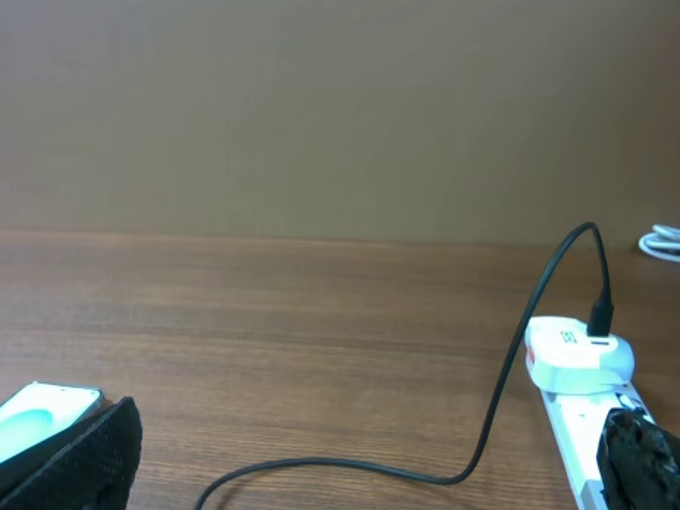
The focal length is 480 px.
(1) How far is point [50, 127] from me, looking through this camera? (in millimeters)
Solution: 632mm
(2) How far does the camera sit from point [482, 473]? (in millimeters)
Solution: 301mm
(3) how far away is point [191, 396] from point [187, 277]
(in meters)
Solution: 0.209m
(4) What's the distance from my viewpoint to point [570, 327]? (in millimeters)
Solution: 344mm
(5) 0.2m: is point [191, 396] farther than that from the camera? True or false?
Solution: True
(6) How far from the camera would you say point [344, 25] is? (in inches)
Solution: 21.0in
